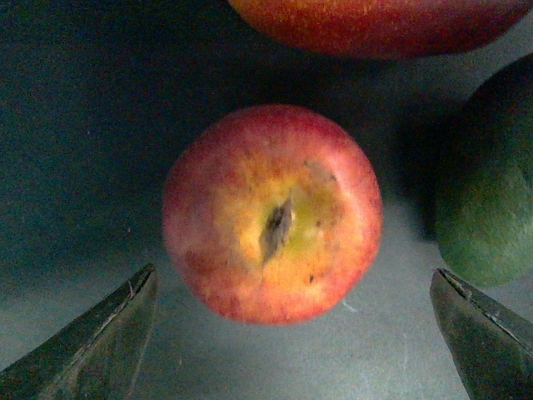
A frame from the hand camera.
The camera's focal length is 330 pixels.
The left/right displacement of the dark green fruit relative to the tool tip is 2.5 in right.
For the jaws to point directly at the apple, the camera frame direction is up.
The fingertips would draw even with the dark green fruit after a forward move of 0.7 in.
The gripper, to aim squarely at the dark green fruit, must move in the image up.
